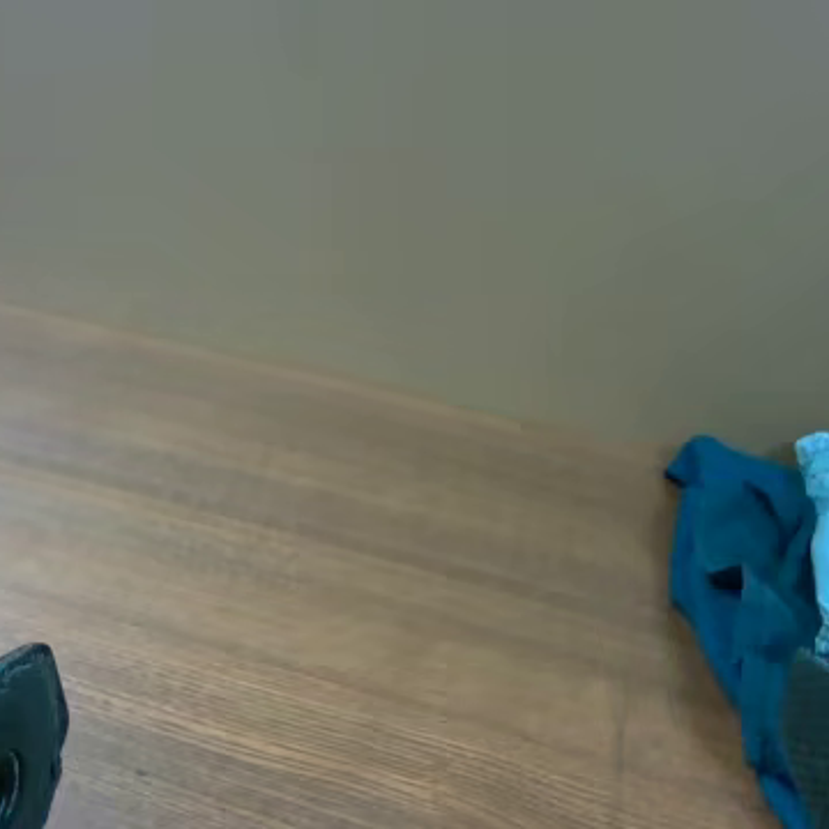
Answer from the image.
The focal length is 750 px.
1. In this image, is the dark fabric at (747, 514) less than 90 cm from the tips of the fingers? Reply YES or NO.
YES
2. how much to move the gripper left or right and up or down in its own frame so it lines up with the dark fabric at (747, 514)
right: 18.9 cm, down: 18.0 cm
